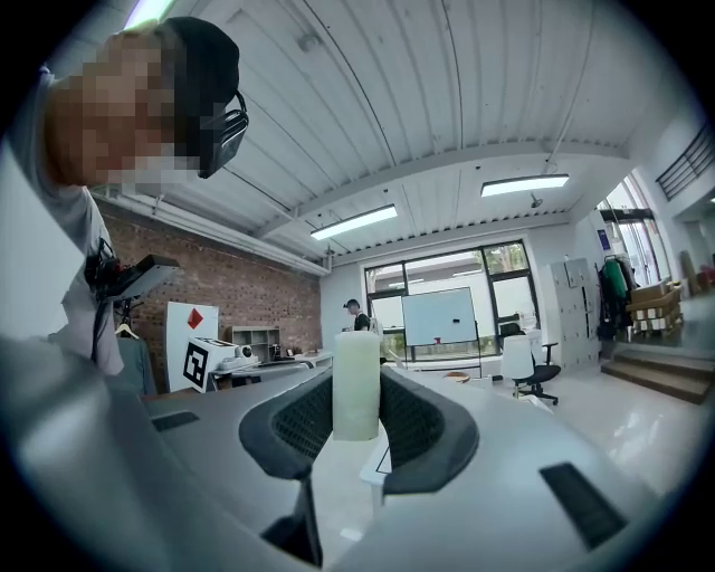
Query: From the viewpoint of this shot, is the whiteboard @ [441, 316] under 22 ft away? (yes/no)
Result: Yes
Query: Camera-wise, point [313, 330] or point [299, 239], which is closer?
Result: Point [299, 239]
Query: Depth reading at point [427, 297]?
Result: Approx. 9.4 ft
Query: Estimate how far from the lens point [455, 350] is.
Result: Approx. 10.2 ft
Query: What's the z-distance of point [491, 259] from the camera?
Result: Approx. 9.7 ft
Query: Depth reading at point [419, 260]?
Result: Approx. 11.9 ft
